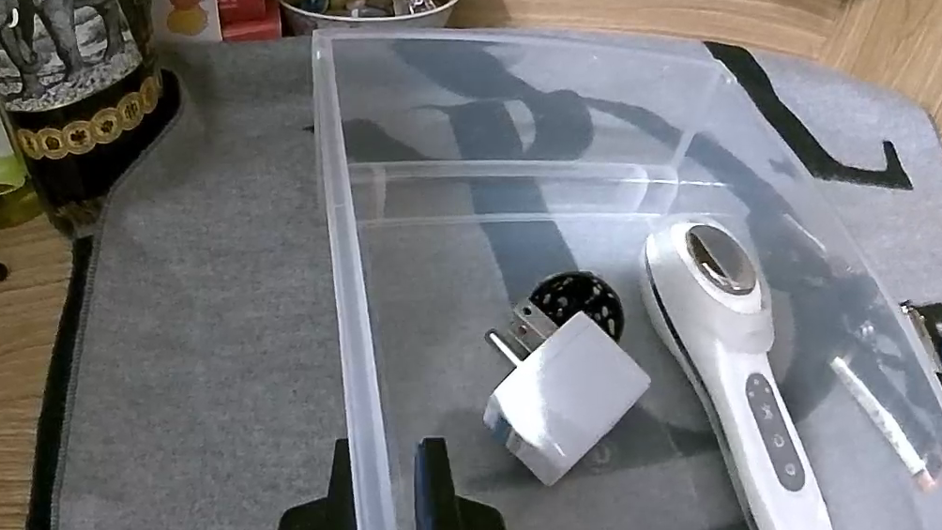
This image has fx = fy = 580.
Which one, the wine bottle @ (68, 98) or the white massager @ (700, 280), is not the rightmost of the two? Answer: The wine bottle.
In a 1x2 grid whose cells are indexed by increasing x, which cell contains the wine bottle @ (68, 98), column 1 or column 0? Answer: Column 0.
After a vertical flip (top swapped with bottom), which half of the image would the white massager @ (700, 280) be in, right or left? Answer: Right.
